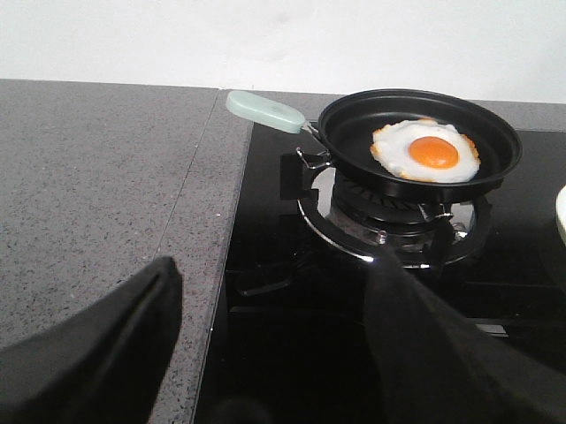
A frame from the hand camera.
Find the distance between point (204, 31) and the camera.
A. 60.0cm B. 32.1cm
A

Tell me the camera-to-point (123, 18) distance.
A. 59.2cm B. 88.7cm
A

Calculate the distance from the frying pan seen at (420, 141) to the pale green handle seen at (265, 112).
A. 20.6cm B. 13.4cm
B

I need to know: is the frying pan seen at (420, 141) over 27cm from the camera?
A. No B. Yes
B

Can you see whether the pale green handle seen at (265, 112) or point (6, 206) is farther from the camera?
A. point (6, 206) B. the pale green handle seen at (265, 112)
A

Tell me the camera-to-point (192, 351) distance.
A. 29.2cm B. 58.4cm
A

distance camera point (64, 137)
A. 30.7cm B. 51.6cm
B

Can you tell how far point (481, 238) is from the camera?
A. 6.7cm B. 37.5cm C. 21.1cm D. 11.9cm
B

